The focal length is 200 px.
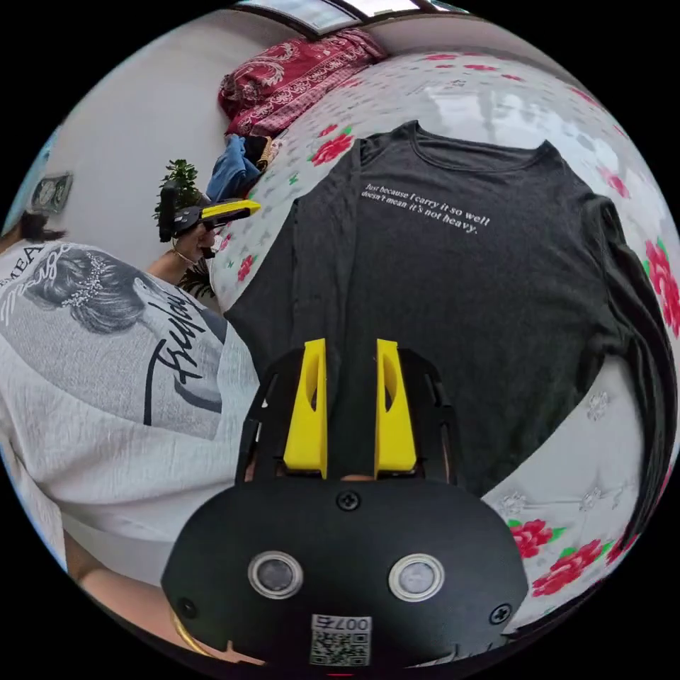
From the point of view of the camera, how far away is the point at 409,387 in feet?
0.27

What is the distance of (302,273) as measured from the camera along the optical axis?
0.29 meters

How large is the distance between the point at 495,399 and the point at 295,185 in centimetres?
54.4

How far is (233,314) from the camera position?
38.0 cm

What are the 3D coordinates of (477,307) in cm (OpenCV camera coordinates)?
(12.3, -3.7, 15.3)

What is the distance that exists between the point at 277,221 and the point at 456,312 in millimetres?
416

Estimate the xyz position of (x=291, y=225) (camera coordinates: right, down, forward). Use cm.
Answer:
(-9.5, -23.1, 32.4)

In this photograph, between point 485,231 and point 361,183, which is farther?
point 361,183

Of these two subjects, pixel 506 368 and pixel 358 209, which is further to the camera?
pixel 358 209

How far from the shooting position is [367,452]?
0.19 m

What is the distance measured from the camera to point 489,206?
0.15 meters

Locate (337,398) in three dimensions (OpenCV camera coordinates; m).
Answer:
(-0.005, 0.057, 0.223)

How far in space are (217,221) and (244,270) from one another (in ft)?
0.56

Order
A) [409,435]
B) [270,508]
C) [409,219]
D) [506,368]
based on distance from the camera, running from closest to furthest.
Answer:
1. [270,508]
2. [409,435]
3. [506,368]
4. [409,219]

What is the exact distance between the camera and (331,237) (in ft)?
0.86

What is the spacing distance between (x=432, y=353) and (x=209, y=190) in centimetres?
94.0

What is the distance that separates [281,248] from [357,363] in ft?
0.87

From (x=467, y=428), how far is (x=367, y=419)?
0.327ft

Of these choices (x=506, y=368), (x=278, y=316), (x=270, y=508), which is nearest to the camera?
(x=270, y=508)

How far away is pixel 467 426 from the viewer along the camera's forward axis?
0.14 meters

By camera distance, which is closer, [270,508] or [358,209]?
[270,508]

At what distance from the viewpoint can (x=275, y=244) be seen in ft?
1.13

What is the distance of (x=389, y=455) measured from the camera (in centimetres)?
6.0
